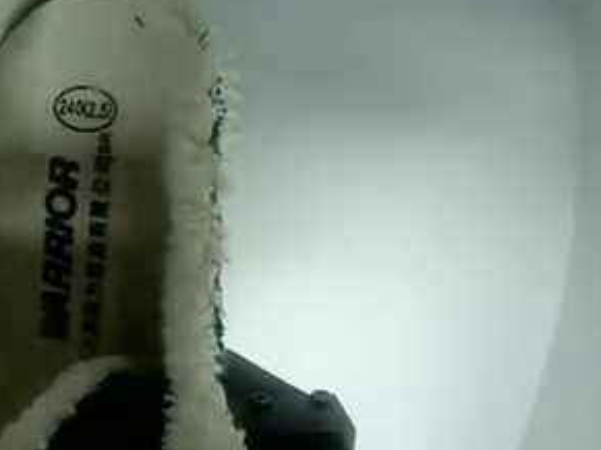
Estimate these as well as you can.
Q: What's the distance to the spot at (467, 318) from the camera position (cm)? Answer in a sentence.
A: The z-distance from the camera to the spot at (467, 318) is 17.3 centimetres.
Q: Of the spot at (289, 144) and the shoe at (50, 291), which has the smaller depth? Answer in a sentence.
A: In the depth comparison of the spot at (289, 144) and the shoe at (50, 291), the closer one is the shoe at (50, 291).
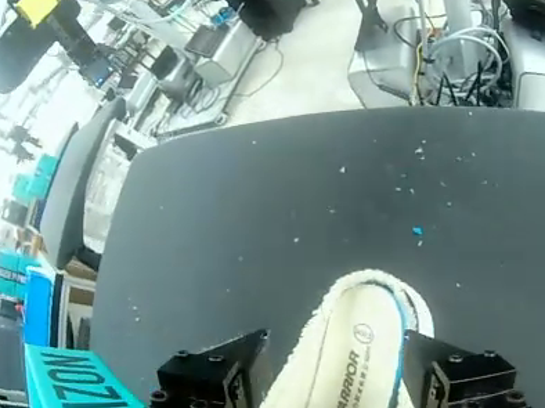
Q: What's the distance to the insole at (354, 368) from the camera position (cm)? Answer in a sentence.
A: The z-distance from the camera to the insole at (354, 368) is 13.4 centimetres.
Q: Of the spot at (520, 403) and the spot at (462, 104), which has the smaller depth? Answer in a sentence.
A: In the depth comparison of the spot at (520, 403) and the spot at (462, 104), the closer one is the spot at (520, 403).
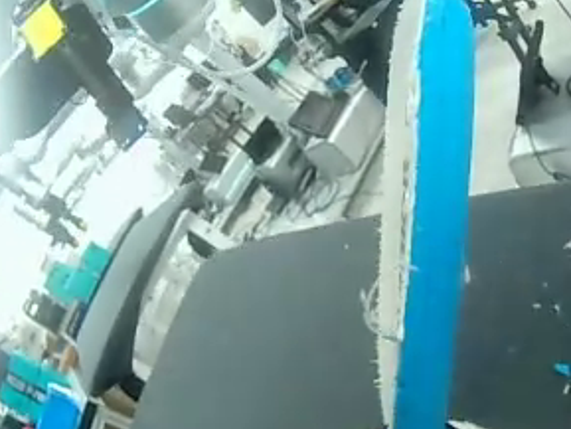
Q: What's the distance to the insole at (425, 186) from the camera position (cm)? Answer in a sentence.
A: The z-distance from the camera to the insole at (425, 186) is 6.9 centimetres.
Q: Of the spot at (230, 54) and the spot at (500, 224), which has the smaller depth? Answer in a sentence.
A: In the depth comparison of the spot at (230, 54) and the spot at (500, 224), the closer one is the spot at (500, 224).
